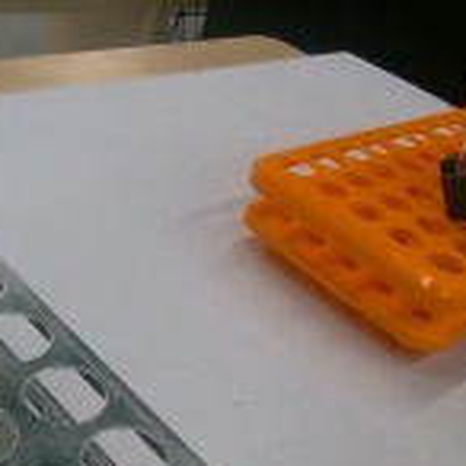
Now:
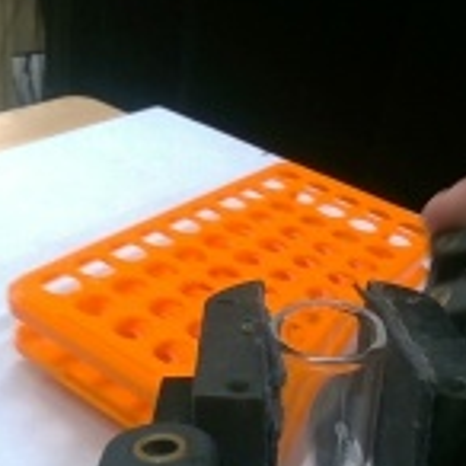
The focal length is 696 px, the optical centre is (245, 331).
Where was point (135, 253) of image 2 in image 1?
[362, 156]
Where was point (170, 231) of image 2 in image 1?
[390, 144]
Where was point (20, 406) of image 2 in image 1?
[245, 275]
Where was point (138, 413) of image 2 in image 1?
[361, 291]
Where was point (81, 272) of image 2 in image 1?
[317, 163]
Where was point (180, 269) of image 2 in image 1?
[401, 175]
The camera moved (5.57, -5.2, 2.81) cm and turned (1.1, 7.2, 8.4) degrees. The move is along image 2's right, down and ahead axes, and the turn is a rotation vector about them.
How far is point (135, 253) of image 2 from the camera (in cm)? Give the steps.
Same point in image 1: (362, 156)
Lens distortion: small
Corrected for the turn = (362, 156) rotated by (-1.1, -7.2, -8.4) degrees = (248, 163)
Parallax in x = 248 - 135 = 113 px
Pixels from centre = 248 - 245 = 3 px
Depth = (focal length × move right - pixels from centre × move ahead) / parallax = (696 × 5.57 - 3 × 2.81) / 113 = (3876.72 - 8.43) / 113 = 3868.29 / 113 = 34.2 cm
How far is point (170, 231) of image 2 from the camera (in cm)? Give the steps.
Same point in image 1: (390, 144)
Lens distortion: small
Corrected for the turn = (390, 144) rotated by (-1.1, -7.2, -8.4) degrees = (273, 149)
Parallax in x = 273 - 170 = 103 px
Pixels from centre = 273 - 245 = 28 px
Depth = (focal length × move right - pixels from centre × move ahead) / parallax = (696 × 5.57 - 28 × 2.81) / 103 = (3876.72 - 78.68) / 103 = 3798.04 / 103 = 36.9 cm
